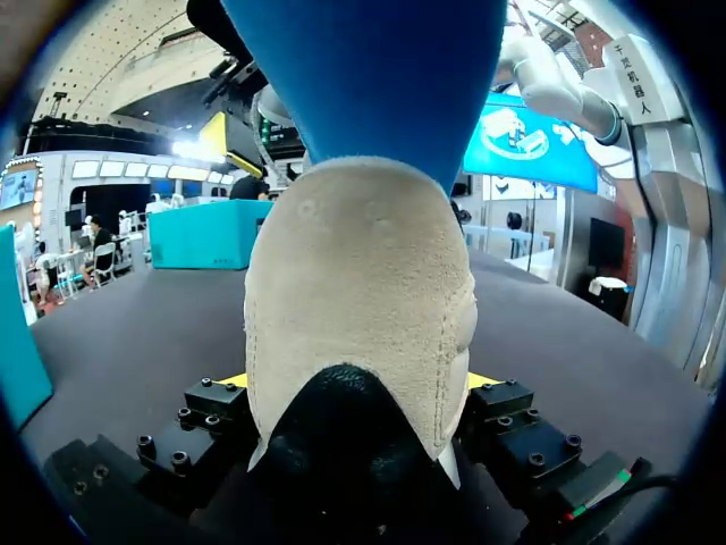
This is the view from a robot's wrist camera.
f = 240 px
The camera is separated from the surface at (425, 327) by 6.2 cm.
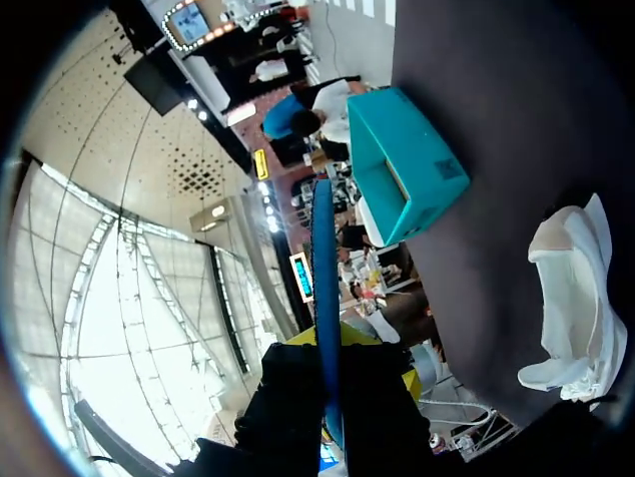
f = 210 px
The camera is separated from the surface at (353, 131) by 52.0 cm.
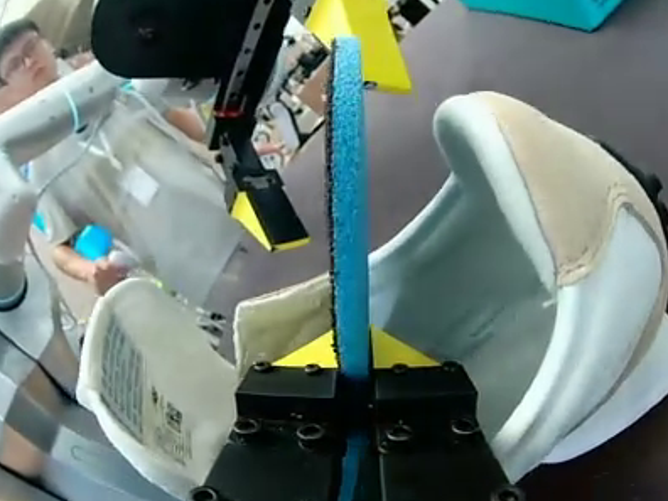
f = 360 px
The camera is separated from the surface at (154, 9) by 12.7 cm.
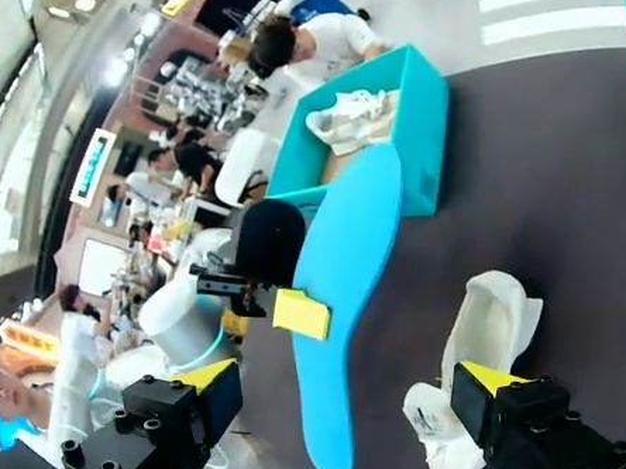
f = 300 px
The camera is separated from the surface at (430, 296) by 43.4 cm.
